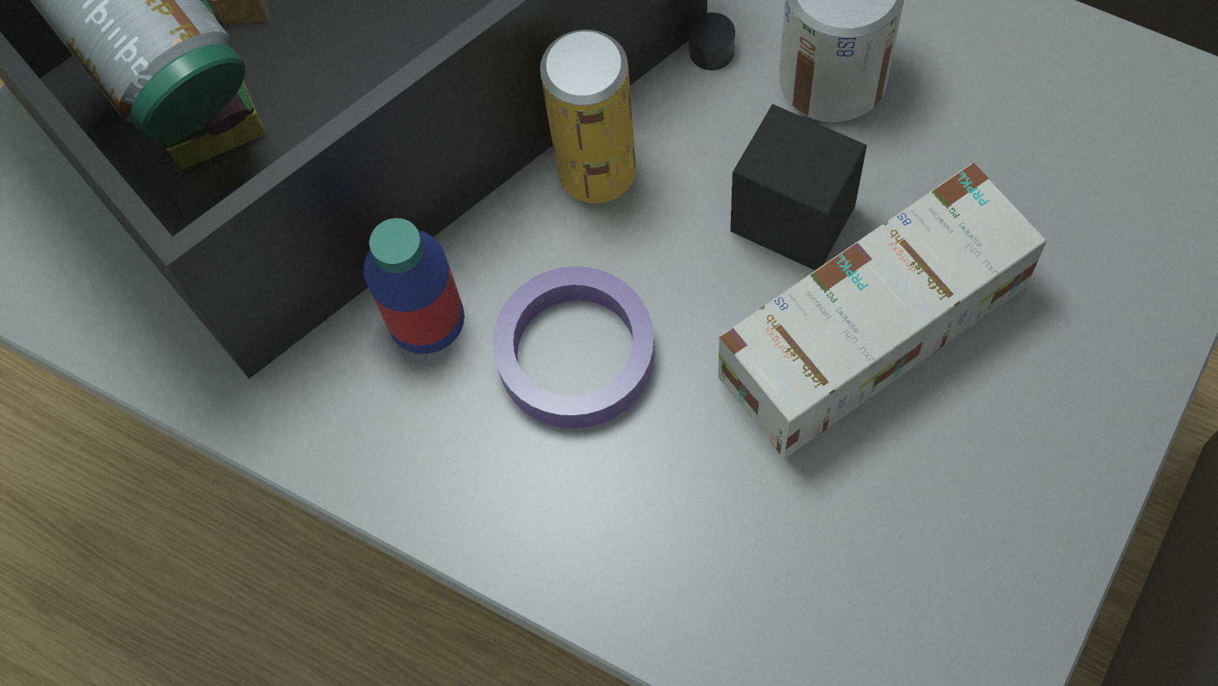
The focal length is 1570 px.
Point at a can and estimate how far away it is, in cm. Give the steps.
Pixel: (590, 115)
Opposite edges: (549, 120), (631, 112)
Span in the image = sqrt((631 - 549)^2 + (120 - 112)^2) = 82 px
Actual span ≈ 5.0 cm
Distance from the camera = focal length * actual span / span in the image = 1570 * 5.0 / 82 = 95.7 cm
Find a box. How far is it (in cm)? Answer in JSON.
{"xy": [795, 186], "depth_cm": 95.7}
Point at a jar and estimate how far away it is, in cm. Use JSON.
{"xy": [151, 59], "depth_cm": 92.1}
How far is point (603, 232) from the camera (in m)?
1.04
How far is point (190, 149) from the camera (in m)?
1.06
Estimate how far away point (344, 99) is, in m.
1.09
